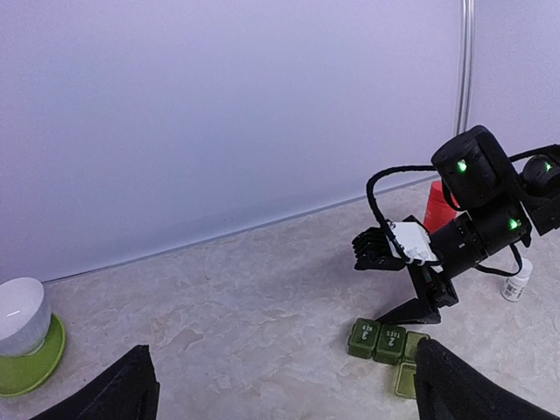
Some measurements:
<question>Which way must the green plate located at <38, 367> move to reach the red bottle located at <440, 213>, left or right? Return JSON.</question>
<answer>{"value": "right"}</answer>
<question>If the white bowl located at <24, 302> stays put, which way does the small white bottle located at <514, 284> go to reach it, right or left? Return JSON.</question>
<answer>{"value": "left"}</answer>
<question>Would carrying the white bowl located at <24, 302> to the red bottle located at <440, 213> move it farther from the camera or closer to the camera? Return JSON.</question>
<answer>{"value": "farther"}</answer>
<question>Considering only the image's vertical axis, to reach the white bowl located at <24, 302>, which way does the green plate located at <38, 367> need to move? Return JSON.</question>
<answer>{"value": "up"}</answer>
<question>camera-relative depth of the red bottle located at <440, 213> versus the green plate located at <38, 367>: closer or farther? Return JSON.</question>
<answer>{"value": "farther"}</answer>
